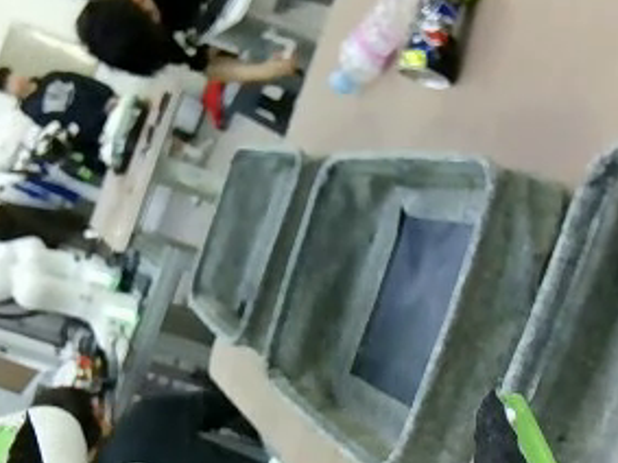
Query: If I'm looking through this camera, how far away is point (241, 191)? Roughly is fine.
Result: 108 cm.
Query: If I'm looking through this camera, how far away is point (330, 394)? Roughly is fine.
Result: 74 cm.
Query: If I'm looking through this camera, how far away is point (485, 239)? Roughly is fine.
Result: 49 cm.
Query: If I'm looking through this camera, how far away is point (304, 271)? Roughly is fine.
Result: 74 cm.
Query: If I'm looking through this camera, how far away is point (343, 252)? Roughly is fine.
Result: 76 cm.
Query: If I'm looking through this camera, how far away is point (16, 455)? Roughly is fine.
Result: 13 cm.
